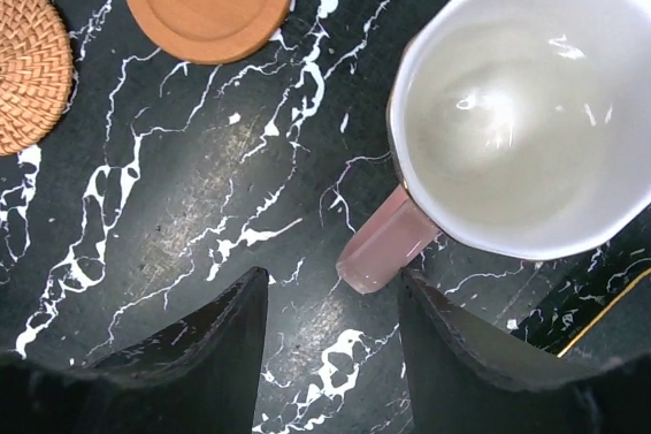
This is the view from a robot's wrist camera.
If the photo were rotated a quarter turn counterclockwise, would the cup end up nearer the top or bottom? top
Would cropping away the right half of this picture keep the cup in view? no
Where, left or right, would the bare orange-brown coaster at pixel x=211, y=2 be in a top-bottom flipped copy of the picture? left
